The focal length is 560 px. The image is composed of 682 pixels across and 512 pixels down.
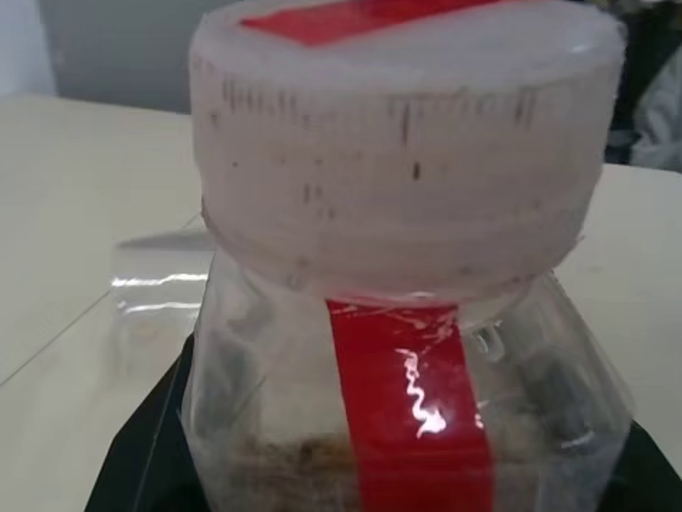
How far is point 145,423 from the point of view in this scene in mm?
67

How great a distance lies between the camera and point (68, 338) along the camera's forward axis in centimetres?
31.2

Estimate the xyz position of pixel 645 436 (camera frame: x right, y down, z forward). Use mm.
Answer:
(40, 24, 75)

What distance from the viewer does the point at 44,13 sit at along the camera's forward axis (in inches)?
32.55

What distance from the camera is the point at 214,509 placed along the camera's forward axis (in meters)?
0.061

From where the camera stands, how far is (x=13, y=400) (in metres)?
0.269

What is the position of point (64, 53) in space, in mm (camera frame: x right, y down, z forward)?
(-431, -318, 857)

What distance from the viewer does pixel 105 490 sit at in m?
0.058

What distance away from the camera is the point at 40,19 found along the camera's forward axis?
0.830 meters

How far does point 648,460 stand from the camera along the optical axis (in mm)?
67

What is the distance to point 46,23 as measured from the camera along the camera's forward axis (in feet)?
2.738

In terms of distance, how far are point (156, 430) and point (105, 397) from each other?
0.237 meters

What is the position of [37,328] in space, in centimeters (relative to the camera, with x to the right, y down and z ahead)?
(-17.8, 4.2, 31.8)
